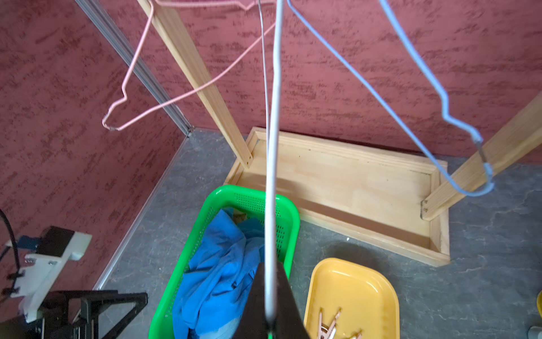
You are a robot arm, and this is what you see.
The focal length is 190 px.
Can you tell how far point (393, 149) is from the camera, in mm? Answer in a sentence. The distance from the camera to point (393, 149) is 586 millimeters.
Is point (55, 209) nearer to the point the photo was taken from than point (124, 261)? Write 1 for yes and 0 for no. 1
Is the separation between point (282, 70) and the camera under 300 millimeters? Write 1 for yes and 0 for no. 0
Quick one: depth of point (87, 42), in mm? Answer in a sentence. Point (87, 42) is at a depth of 520 millimeters.
Depth of point (209, 245) from the viewer, in mm? Answer in a sentence. Measured from the camera, point (209, 245) is 457 millimeters away.
Depth reading at point (326, 143), in mm? Answer in a sentence. Looking through the camera, point (326, 143) is about 595 millimeters away.
